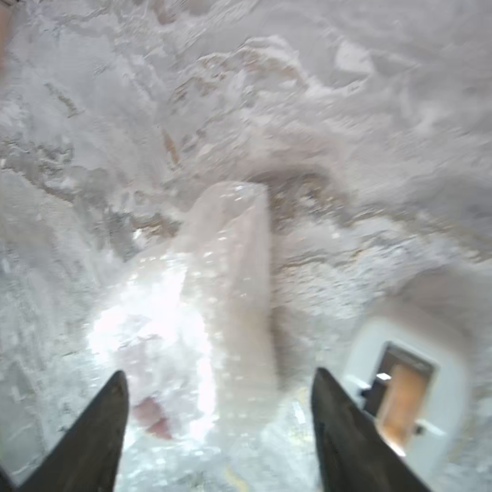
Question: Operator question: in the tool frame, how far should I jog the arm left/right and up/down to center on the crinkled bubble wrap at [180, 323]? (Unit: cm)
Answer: left by 2.5 cm, down by 4.2 cm

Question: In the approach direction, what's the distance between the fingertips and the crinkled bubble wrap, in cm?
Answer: approx. 6.6 cm

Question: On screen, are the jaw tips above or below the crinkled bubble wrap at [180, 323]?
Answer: below

